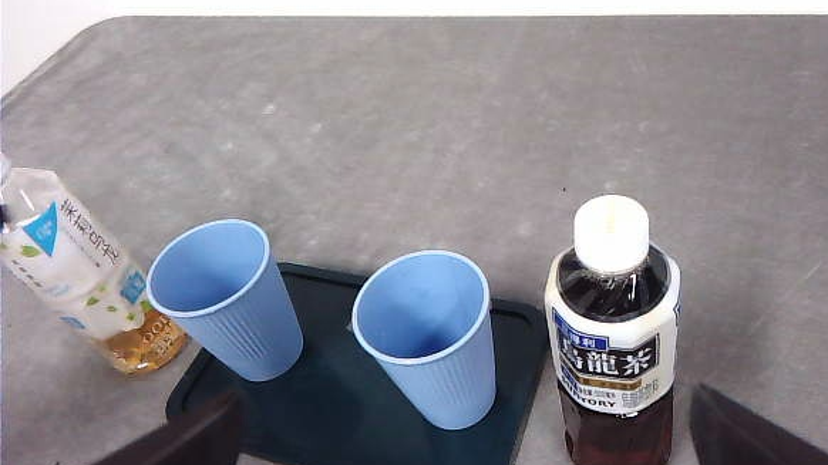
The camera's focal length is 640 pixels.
**Question:** Picture this frame reflected across its vertical center line. On which side of the white cap at pixel (612,221), left or right, does the blue cup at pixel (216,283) land?
**Answer:** right

**Question:** Moving the blue cup the least distance sideways to touch a side border, which border, right or left, would it touch?
**Answer:** left

**Question:** Which wording, farther from or closer to, turns 'the blue cup is ___ the lens than the bottle at pixel (612,297)' into an incorrect statement?
**Answer:** closer to

**Question:** With +z pointing forward from the camera, does the white cap at pixel (612,221) have the greater z coordinate compared with the blue cup?
**Answer:** no

**Question:** Between saying the bottle at pixel (612,297) is on the photo's right and saying it is on the photo's left, which is the mistake, the second or the first?
**Answer:** the second

